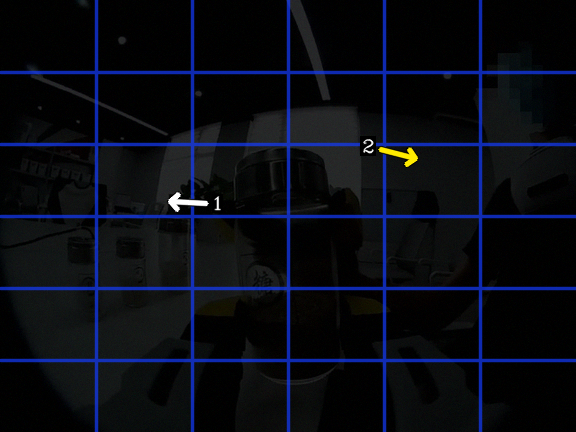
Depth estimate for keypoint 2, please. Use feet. ~6.6ft
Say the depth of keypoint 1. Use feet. ~3.2ft
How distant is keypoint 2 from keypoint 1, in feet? ~8.7ft
